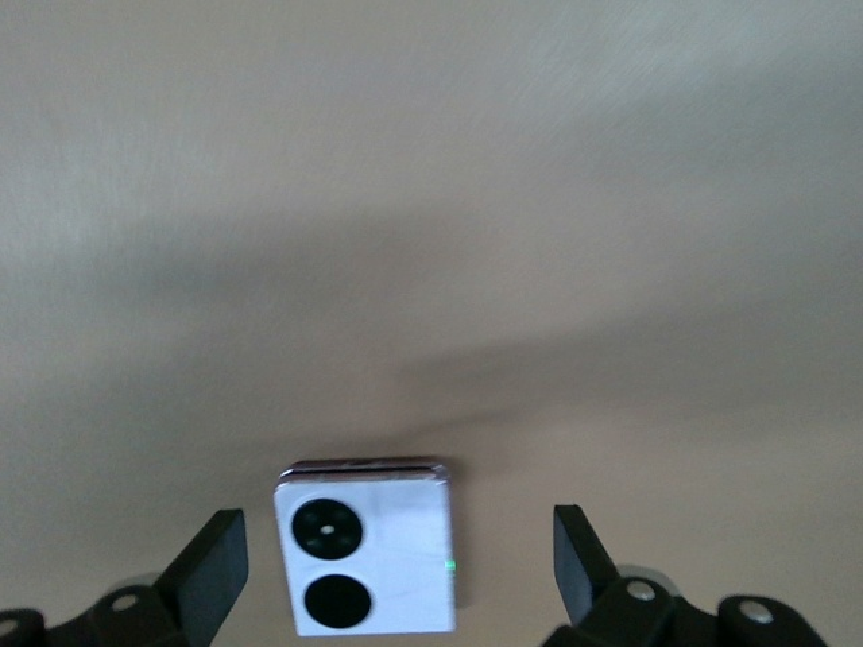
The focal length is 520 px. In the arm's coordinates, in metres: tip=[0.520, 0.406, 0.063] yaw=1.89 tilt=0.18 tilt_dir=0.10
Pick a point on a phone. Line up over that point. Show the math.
Phone: pixel (364, 525)
Spot straight below the gripper: (414, 418)
Error right in the picture: about -0.021 m
Error up in the picture: about -0.041 m
Picture right, in the arm's axes = (cos(yaw), sin(yaw)) = (cos(1.89), sin(1.89)) = (-0.314, 0.949)
Picture up, in the arm's axes = (-sin(yaw), cos(yaw)) = (-0.949, -0.314)
Move = error right * picture right + error up * picture up = -0.021 * (-0.314, 0.949) + (-0.041) * (-0.949, -0.314) = (0.046, -0.007) m
New position = tip + move = (0.520, 0.406) + (0.046, -0.007) = (0.566, 0.399) m
Distance to move = sqrt(0.046^2 + (-0.007)^2) = 0.047 m
Lined up before the move (within 0.02 m)? 0.047 >= 0.02, so no
